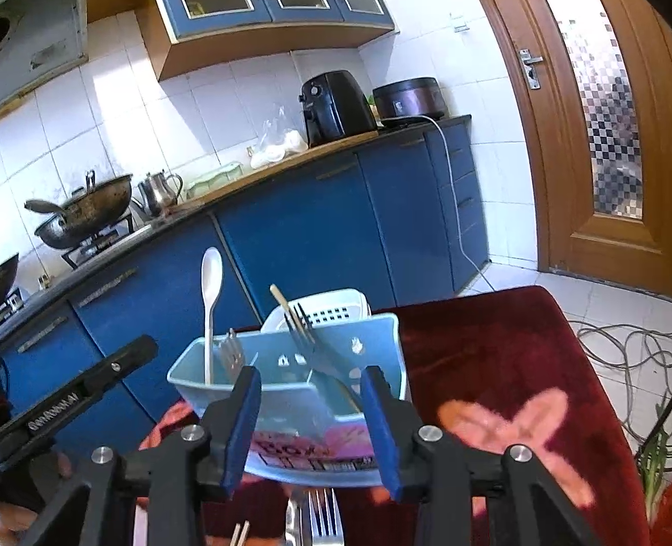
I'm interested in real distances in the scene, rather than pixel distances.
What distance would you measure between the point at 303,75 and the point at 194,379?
1463 millimetres

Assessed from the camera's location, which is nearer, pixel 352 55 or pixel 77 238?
pixel 77 238

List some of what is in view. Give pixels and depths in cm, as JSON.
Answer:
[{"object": "knife", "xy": [292, 528], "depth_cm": 19.1}, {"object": "fork", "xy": [326, 538], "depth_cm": 18.1}, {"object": "caddy", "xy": [308, 400], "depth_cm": 18.7}, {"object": "spoon", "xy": [210, 298], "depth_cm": 28.0}]

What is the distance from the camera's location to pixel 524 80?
0.957 m

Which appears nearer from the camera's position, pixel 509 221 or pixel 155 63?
pixel 155 63

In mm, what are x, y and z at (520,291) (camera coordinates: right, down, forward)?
(278, 23, 413)

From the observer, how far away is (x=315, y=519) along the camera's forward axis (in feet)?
0.663

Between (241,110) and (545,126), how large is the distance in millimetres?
1282

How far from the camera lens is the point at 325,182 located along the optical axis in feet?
2.752

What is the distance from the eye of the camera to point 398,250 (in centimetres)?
107.1

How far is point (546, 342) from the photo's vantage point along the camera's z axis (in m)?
0.307

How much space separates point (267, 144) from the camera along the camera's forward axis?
1028 millimetres

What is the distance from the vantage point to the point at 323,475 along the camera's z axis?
23.5cm

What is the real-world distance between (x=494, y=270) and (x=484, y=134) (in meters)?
0.686

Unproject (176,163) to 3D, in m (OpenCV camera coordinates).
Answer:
(-0.587, -0.424, 1.017)

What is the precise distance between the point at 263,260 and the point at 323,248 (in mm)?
187

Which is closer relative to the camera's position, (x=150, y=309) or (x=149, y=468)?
(x=149, y=468)

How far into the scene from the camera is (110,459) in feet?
0.179
